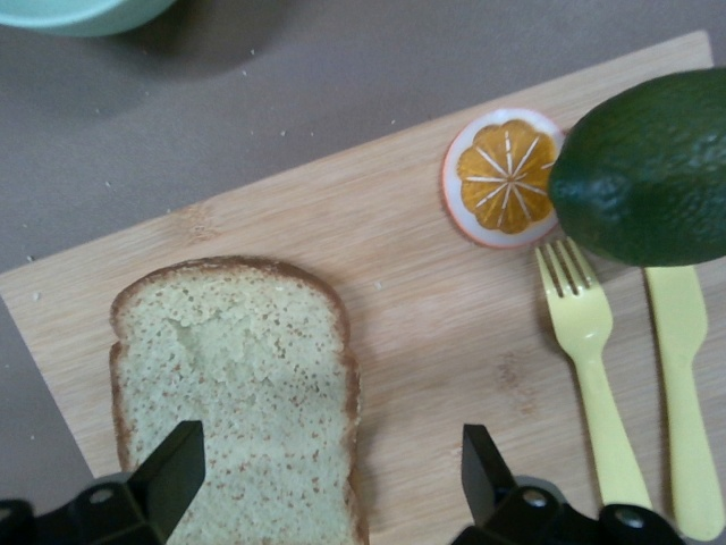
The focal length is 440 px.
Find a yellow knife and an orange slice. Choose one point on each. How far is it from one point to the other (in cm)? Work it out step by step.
Yellow knife: pixel (676, 298), depth ~ 19.7 cm
Orange slice: pixel (500, 159), depth ~ 18.5 cm
Difference across the image ~ 10.3 cm
Depth difference = 19.7 - 18.5 = 1.2 cm
Distance = sqrt(difference across the image**2 + depth difference**2) = sqrt(10.3**2 + 1.2**2) = 10.4 cm
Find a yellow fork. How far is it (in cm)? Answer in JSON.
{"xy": [579, 305], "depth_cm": 19.3}
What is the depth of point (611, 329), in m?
0.202
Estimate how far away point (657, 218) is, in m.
0.140
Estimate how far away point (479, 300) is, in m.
0.200
